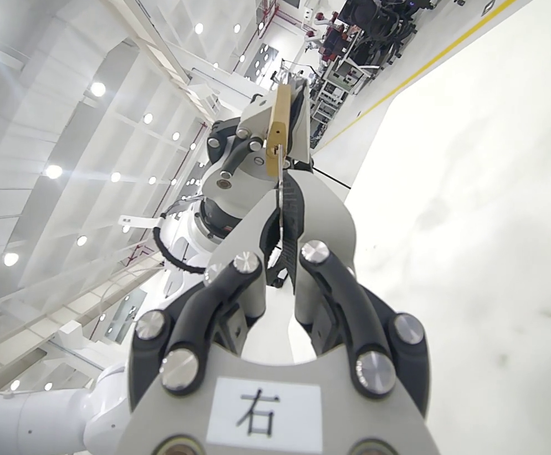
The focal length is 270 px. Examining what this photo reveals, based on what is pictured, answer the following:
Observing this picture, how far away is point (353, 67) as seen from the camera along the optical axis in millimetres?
4087

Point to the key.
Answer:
(280, 190)

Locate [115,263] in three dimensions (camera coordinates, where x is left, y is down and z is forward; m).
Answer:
(3.408, 0.748, 5.530)

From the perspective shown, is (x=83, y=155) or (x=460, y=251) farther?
(x=83, y=155)

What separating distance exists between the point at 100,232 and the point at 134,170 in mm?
1310

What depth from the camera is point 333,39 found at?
3.780 meters

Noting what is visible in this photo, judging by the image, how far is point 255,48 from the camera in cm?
536.0

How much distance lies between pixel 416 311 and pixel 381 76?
4.396 metres

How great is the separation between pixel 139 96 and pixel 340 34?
341.4 centimetres

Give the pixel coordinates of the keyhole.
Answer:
(274, 152)

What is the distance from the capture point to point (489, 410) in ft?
0.566

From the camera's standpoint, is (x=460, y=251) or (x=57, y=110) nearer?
(x=460, y=251)

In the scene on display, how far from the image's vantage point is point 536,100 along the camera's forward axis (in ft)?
0.706

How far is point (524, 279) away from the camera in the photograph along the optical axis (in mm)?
182

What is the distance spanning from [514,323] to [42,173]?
435.5 centimetres

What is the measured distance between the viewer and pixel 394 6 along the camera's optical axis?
9.873 ft

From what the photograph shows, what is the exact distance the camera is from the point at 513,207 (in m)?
0.209

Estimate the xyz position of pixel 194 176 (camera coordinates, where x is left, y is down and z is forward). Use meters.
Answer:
(1.946, -1.245, 6.159)

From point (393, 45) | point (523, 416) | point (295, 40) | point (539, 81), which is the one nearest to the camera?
point (523, 416)
